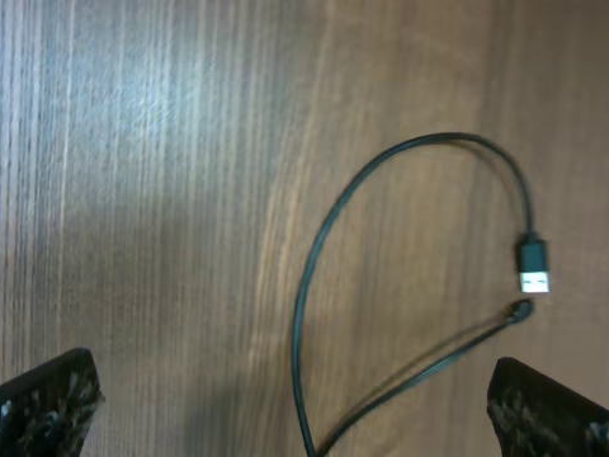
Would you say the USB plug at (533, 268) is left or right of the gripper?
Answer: From the hand's current position, the USB plug at (533, 268) is to the right.
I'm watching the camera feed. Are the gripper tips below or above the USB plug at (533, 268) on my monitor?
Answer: The gripper tips appear below the USB plug at (533, 268) in the picture.
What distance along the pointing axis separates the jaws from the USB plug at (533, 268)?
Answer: Ignoring sideways offset, the USB plug at (533, 268) is ahead of the fingertips along the gripper's pointing direction by 5 in.
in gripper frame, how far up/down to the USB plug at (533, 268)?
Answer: The up/down move of the end effector in its own frame that lines it up with the USB plug at (533, 268) is 2 in down.
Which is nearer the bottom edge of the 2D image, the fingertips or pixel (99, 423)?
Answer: Pixel (99, 423) is nearer the bottom of the 2D image than the fingertips.
